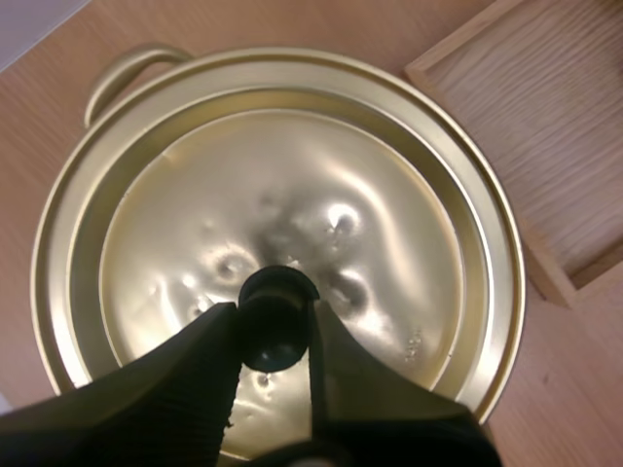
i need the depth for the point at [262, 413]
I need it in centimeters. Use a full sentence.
The point at [262, 413] sits 15.3cm from the camera.
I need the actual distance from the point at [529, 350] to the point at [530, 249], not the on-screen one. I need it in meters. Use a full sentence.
distance from the point at [529, 350] to the point at [530, 249] is roughly 0.070m
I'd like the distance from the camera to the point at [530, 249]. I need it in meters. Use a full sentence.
The z-distance from the camera to the point at [530, 249] is 0.205m.
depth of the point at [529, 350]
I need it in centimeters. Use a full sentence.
Looking through the camera, the point at [529, 350] is about 23.1cm away.
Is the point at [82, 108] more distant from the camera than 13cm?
Yes
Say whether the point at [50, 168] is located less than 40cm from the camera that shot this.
Yes
